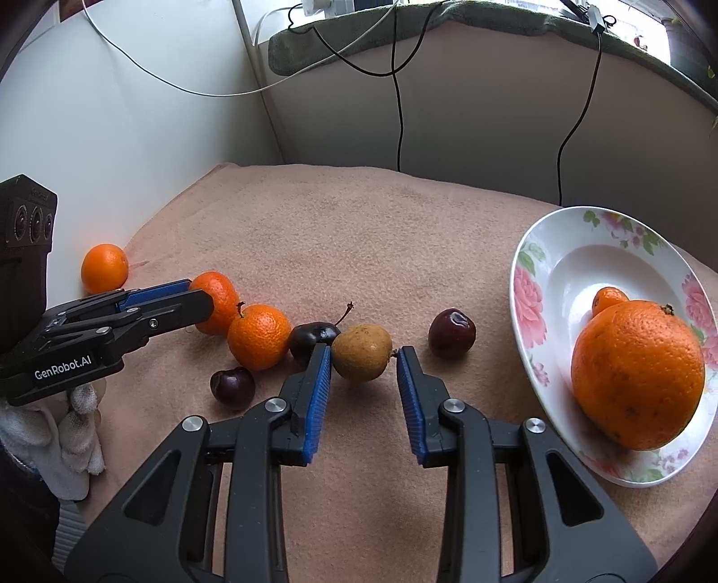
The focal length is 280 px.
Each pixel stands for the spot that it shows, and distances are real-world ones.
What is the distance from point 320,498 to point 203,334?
0.135 meters

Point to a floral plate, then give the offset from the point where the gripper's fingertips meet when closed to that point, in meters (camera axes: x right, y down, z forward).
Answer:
(529,291), offset (0.084, -0.032, -0.008)

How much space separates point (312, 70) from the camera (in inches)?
13.04

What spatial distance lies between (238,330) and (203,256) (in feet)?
0.456

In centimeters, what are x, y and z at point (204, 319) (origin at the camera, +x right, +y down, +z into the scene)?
(-8.7, 2.0, 13.6)

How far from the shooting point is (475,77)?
0.246m

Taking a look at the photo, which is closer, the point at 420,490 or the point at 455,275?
the point at 420,490

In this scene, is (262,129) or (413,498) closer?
(413,498)

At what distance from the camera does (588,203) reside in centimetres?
27.6

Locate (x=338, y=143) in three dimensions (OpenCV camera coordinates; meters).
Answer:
(-0.037, -0.234, 0.421)

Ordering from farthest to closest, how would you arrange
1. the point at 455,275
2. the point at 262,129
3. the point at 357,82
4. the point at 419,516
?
the point at 262,129 > the point at 357,82 > the point at 455,275 > the point at 419,516

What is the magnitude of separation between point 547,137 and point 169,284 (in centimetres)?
42.1

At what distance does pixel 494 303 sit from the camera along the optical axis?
150 mm

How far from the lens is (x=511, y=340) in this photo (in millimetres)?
132

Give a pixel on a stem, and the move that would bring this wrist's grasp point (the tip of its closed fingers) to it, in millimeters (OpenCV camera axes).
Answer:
[348,311], offset (-9, -20, 31)

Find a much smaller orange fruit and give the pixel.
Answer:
(609, 299)

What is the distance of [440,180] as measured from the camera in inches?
14.90

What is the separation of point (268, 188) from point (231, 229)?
0.238ft

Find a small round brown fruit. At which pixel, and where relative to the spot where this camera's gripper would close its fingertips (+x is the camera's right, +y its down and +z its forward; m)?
(362, 352), offset (-0.001, -0.007, -0.015)

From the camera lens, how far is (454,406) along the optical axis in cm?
7.6

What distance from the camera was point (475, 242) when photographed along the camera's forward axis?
183 mm
